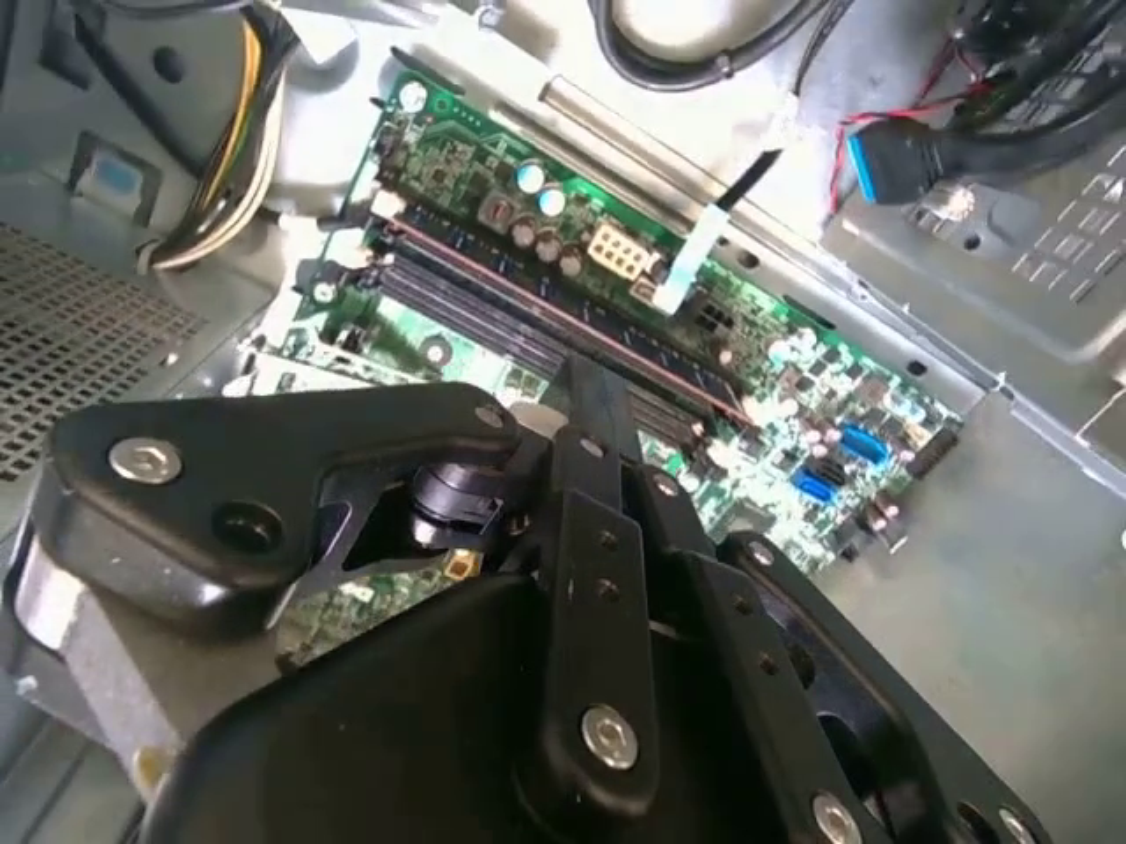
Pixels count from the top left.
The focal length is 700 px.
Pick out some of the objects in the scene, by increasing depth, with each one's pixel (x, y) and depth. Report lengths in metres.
black cable connector: [896, 160]; 0.191 m
black cable: [818, 34]; 0.205 m
black cable: [104, 60]; 0.214 m
black cable: [646, 71]; 0.221 m
red wire: [921, 109]; 0.228 m
green motherboard: [811, 443]; 0.273 m

